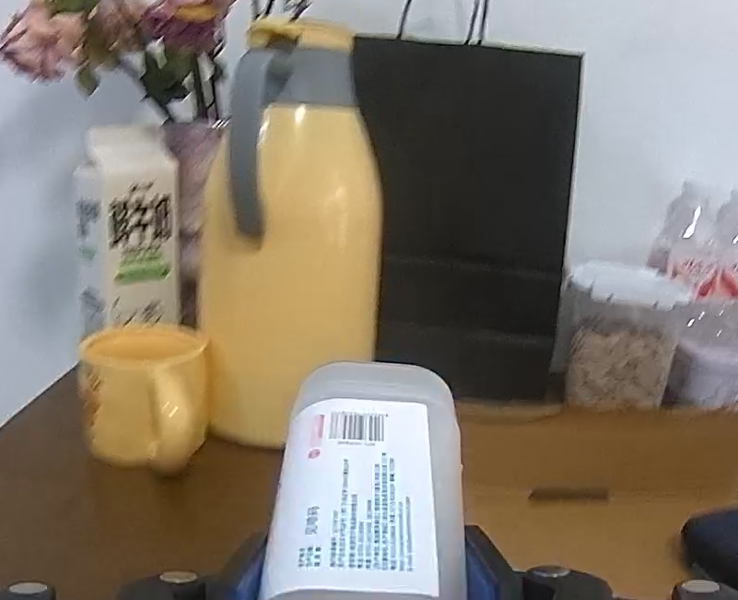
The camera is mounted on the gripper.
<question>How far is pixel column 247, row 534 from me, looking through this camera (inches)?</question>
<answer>15.3 in</answer>
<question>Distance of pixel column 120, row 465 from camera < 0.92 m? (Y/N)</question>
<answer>Y</answer>
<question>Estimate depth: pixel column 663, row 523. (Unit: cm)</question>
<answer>41.8 cm</answer>
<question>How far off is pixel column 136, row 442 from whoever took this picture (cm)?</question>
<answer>45.0 cm</answer>
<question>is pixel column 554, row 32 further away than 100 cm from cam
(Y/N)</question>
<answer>N</answer>
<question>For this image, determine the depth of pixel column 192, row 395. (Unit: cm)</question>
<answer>46.7 cm</answer>
